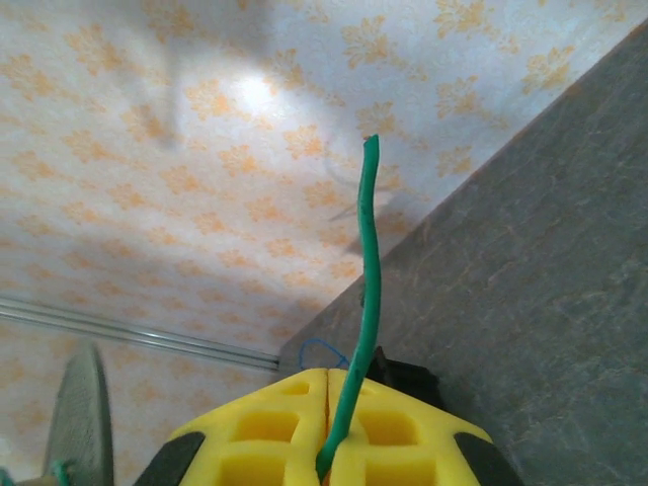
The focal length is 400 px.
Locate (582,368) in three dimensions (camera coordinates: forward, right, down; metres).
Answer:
(0.331, 0.215, 0.108)

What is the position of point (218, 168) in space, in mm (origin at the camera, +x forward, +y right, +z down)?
(536, -149, -96)

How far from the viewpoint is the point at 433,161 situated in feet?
1.712

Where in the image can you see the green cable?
(367, 263)

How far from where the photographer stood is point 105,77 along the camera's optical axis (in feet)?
1.424

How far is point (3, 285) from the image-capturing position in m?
0.762

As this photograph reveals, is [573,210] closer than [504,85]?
Yes

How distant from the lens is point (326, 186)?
561 mm

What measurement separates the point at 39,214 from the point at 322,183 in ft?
1.455

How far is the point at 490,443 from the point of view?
6.1 cm

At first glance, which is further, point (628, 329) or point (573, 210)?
point (573, 210)

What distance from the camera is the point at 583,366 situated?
0.331m

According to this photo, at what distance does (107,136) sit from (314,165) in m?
0.263

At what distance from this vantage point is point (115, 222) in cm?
62.2

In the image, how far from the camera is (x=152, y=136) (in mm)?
495

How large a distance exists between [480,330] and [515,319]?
4.7cm

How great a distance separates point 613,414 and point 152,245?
0.644m

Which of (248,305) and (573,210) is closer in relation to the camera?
(573,210)
